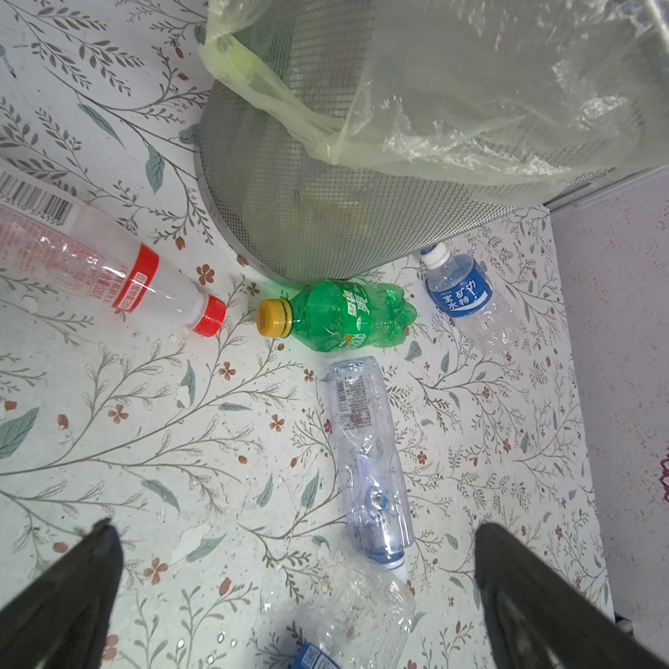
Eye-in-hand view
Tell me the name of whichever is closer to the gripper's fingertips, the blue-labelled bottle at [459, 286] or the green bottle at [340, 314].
The green bottle
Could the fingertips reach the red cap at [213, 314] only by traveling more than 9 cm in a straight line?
Yes
